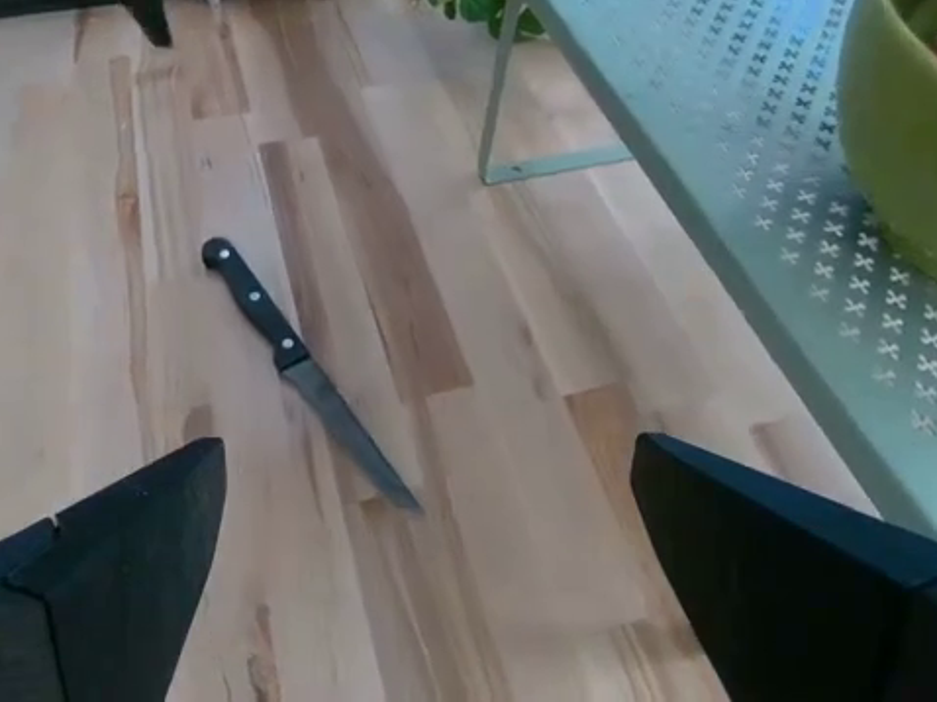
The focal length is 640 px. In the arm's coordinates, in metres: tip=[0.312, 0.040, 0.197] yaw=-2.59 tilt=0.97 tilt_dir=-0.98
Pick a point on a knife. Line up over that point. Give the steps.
Knife: at (296, 365)
Where the gripper would land: (428, 660)
Offset right in the picture ≈ -0.068 m
Offset up in the picture ≈ 0.149 m
Picture right, in the arm's axes = (cos(yaw), sin(yaw)) = (cos(-2.59), sin(-2.59)) = (-0.852, -0.524)
Picture up, in the arm's axes = (-sin(yaw), cos(yaw)) = (0.524, -0.852)
Move = offset right × picture right + offset up × picture up = -0.068 × (-0.852, -0.524) + 0.149 × (0.524, -0.852) = (0.136, -0.091) m
Goal = tip + move = (0.312, 0.040) + (0.136, -0.091) = (0.448, -0.051) m
Length of the move = √(0.136² + (-0.091)²) = 0.164 m
Already lined up (within 0.02 m)? 0.164 ≥ 0.02, so no
